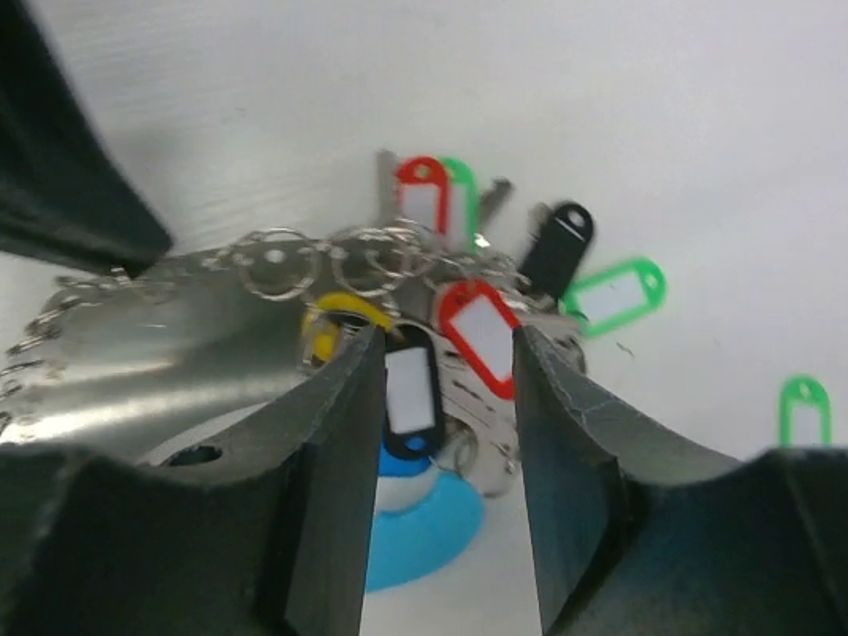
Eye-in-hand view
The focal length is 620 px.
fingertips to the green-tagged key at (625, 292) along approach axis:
70 mm
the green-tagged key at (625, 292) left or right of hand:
right
